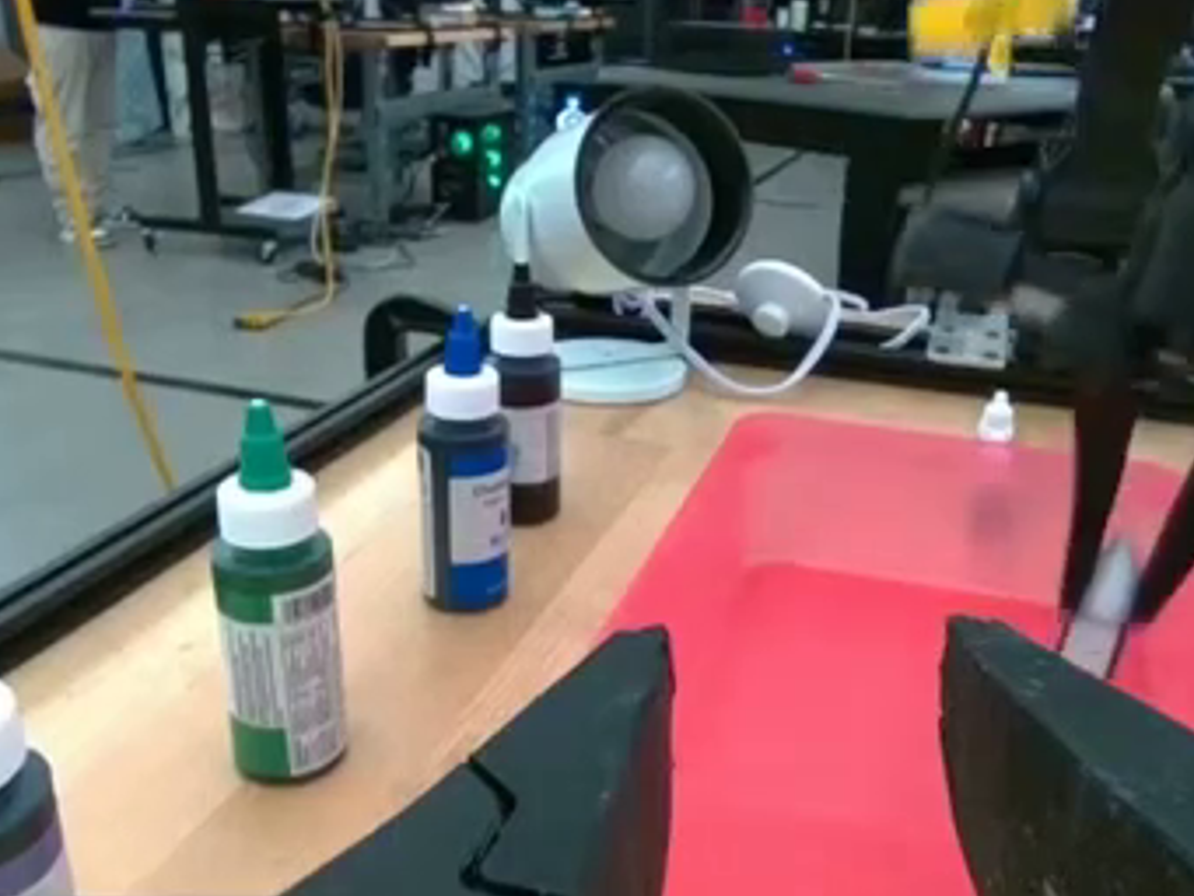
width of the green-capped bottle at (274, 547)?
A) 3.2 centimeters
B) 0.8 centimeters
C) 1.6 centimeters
A
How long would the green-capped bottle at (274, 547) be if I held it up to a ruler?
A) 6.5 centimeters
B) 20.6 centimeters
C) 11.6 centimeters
C
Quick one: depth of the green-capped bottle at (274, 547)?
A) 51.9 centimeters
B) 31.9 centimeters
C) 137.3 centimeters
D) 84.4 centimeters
B
